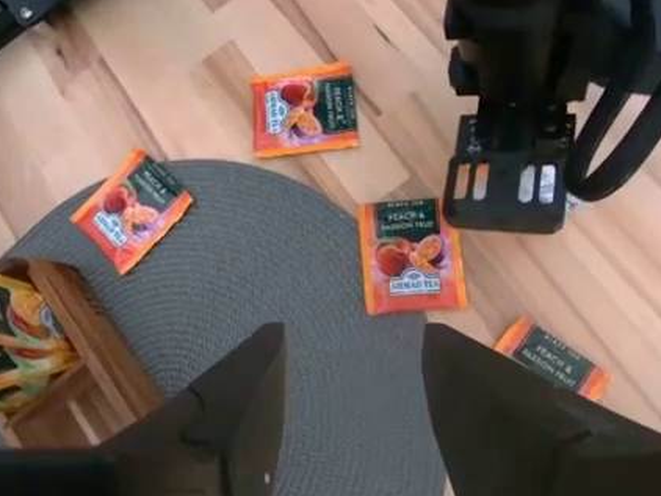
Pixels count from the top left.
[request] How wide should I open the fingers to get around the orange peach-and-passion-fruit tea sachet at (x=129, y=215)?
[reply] 7 cm
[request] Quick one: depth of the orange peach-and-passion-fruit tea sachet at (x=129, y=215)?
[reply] 38 cm
